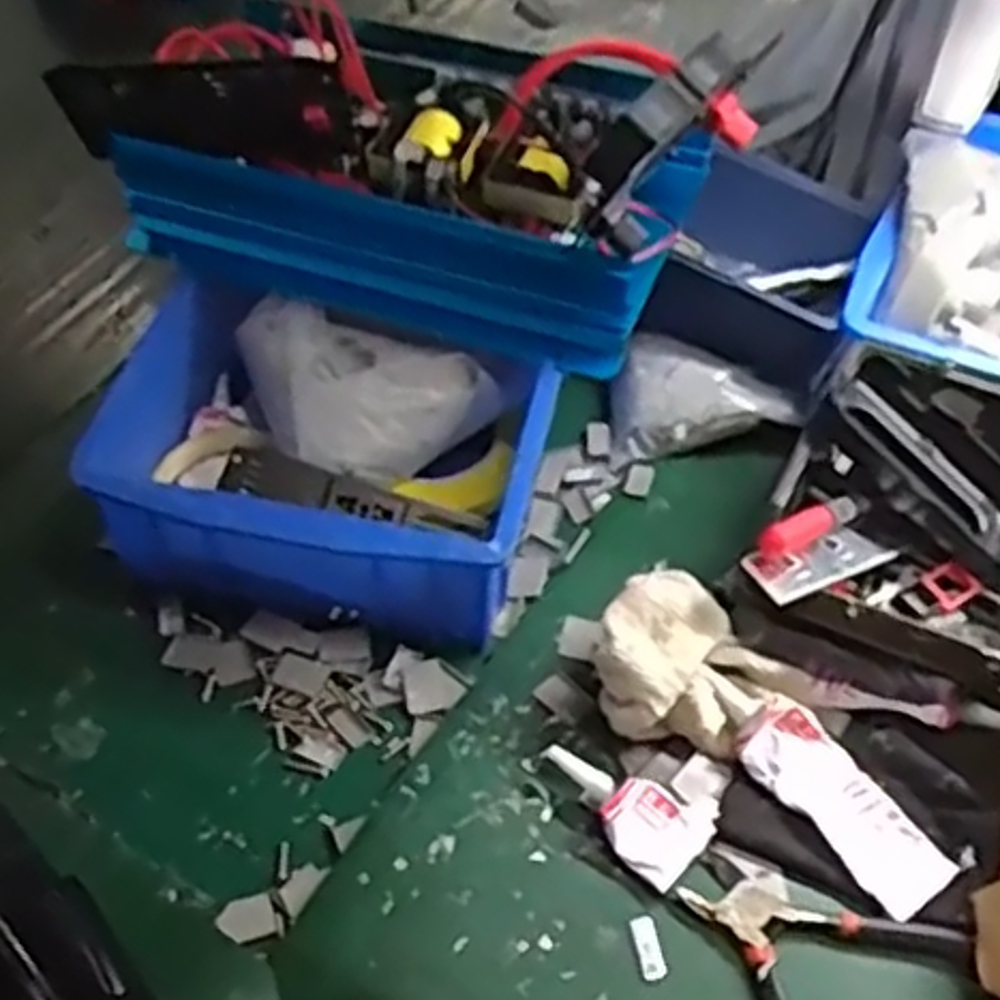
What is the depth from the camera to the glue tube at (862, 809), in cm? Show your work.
Edges: (753, 717), (933, 899)
Real size across the line of sight ≈ 10.7 cm
Apparent size = √((933 - 753)² + (899 - 717)²) = 256 px
Focal length ≈ 1210 px
Distance = focal length · real size / apparent size = 1210 · 10.7 / 256 = 50.6 cm
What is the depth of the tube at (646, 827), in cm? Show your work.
Edges: (559, 770), (727, 770)
Real size across the line of sight ≈ 7.1 cm
Apparent size = 727 - 559 = 168 px
Distance = focal length · real size / apparent size = 1210 · 7.1 / 168 = 51.1 cm
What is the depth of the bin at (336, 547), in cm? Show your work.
Edges: (94, 414), (526, 520)
Real size across the line of sight ≈ 21.8 cm
Apparent size = √((526 - 94)² + (520 - 414)²) = 445 px
Distance = focal length · real size / apparent size = 1210 · 21.8 / 445 = 59.3 cm
